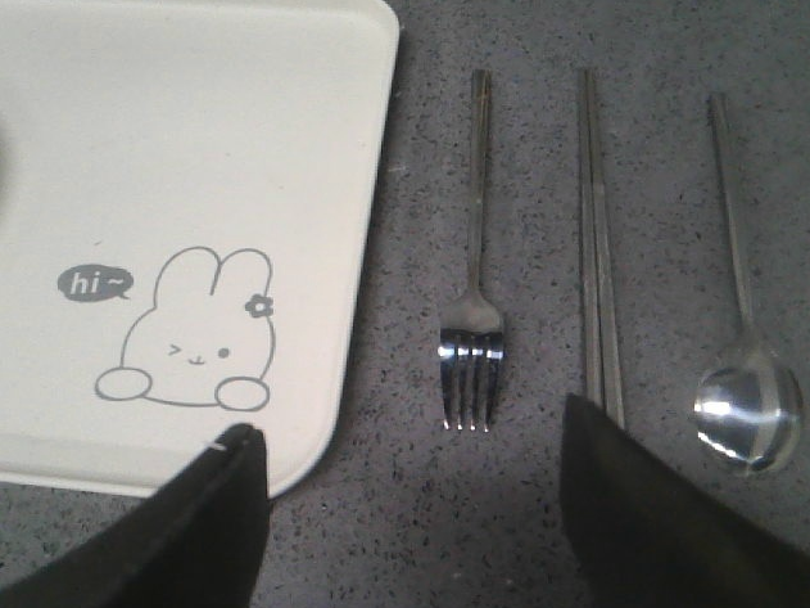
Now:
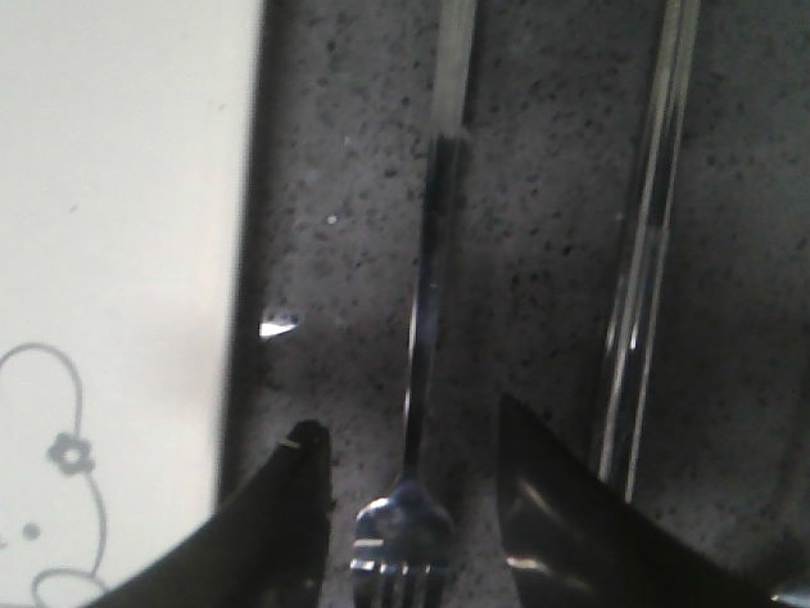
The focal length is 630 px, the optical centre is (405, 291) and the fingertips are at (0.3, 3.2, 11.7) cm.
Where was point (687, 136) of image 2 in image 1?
[604, 154]
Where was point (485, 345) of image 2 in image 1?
[511, 248]
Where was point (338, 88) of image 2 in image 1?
[421, 140]
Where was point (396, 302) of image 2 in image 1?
[457, 229]
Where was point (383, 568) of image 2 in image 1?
[459, 351]
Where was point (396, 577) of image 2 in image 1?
[468, 360]
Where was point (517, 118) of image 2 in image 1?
[514, 150]
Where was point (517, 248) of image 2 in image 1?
[523, 202]
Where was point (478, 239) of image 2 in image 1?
[500, 198]
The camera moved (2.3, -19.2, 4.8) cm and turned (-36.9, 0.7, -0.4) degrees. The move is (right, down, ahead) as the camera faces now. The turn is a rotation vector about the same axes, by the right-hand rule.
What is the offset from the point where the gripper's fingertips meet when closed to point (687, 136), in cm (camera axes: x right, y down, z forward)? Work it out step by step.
Match in image 1: (604, 154)
Lens distortion: small
With the camera's turn undone = (604, 154) rotated by (36.9, -0.7, 0.4) degrees = (694, -433)
Shift in y = -433 - 136 = -569 px
Pixels from centre = -433 - 291 = -724 px
Depth = (focal length · move down - pixels from centre · move ahead) / shift = (630 · (-19.2) - (-724) · 4.8) / (-569) = (-12096 - (-3475.2)) / (-569) = -8620.8 / (-569) = 15.2 cm
Right of the camera = (x - centre x) · depth / focal length = (687 - 405) · 15.2 / 630 = 6.8 cm
Down from the camera = (y - centre y) · depth / focal length = (136 - 291) · 15.2 / 630 = -3.7 cm
Offset = (right, down, depth) - fingertips = (6.8, -3.7, 15.2) - (0.3, 3.2, 11.7) = (6.5, -6.9, 3.5) cm
Between the fingers? no
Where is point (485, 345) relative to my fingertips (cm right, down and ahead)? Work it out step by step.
Match in image 1: (511, 248)
Lens distortion: small
With the camera's turn undone = (511, 248) rotated by (36.9, -0.7, 0.4) degrees = (537, -251)
Shift in y = -251 - 345 = -596 px
Pixels from centre = -251 - 291 = -542 px
Depth = (focal length · move down - pixels from centre · move ahead) / shift = (630 · (-19.2) - (-542) · 4.8) / (-596) = (-12096 - (-2601.6)) / (-596) = -9494.4 / (-596) = 15.9 cm
Right of the camera = (x - centre x) · depth / focal length = (485 - 405) · 15.9 / 630 = 2.0 cm
Down from the camera = (y - centre y) · depth / focal length = (345 - 291) · 15.9 / 630 = 1.4 cm
Offset = (right, down, depth) - fingertips = (2.0, 1.4, 15.9) - (0.3, 3.2, 11.7) = (1.7, -1.8, 4.2) cm
Between the fingers? no
